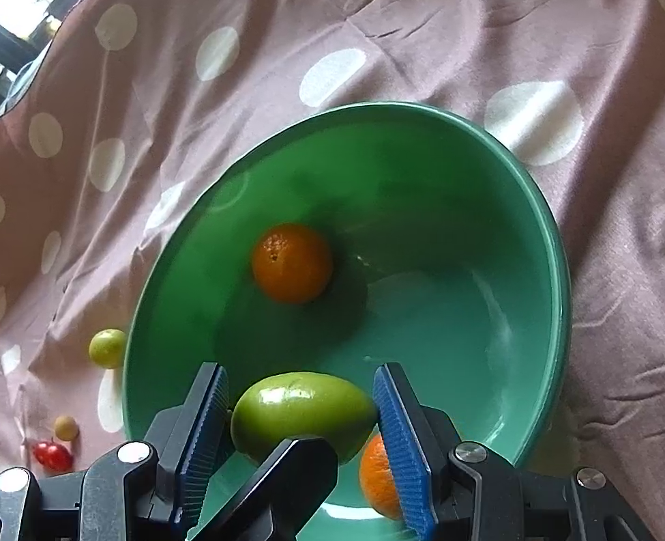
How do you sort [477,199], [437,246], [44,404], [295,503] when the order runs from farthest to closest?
[44,404] > [437,246] > [477,199] > [295,503]

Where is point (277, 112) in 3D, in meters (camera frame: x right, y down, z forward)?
(-0.047, -0.140, 0.353)

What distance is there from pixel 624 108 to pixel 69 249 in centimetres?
60.4

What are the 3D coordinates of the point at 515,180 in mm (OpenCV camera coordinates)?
(60, -29, 125)

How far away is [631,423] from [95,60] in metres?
0.652

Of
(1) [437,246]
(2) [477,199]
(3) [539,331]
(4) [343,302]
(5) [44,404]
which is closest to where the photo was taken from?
(3) [539,331]

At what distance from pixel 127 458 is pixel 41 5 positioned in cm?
139.5

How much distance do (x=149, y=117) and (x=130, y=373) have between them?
36.0cm

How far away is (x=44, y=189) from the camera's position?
53.8 cm

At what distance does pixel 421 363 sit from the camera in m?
0.198

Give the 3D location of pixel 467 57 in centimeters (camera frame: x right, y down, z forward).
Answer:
(9.7, -14.8, 25.8)

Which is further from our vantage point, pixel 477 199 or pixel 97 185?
pixel 97 185

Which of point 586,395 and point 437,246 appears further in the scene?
point 437,246

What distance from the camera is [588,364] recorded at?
6.16 inches

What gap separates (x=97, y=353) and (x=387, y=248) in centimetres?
26.1

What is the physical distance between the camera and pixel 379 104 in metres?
0.174

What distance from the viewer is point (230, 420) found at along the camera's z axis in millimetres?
121

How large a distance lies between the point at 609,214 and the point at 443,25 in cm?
21.5

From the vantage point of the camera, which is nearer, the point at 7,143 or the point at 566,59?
the point at 566,59

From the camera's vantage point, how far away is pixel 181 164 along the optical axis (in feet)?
1.344

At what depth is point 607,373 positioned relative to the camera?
150 mm

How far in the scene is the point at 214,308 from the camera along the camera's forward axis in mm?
246

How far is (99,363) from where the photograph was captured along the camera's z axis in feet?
1.054
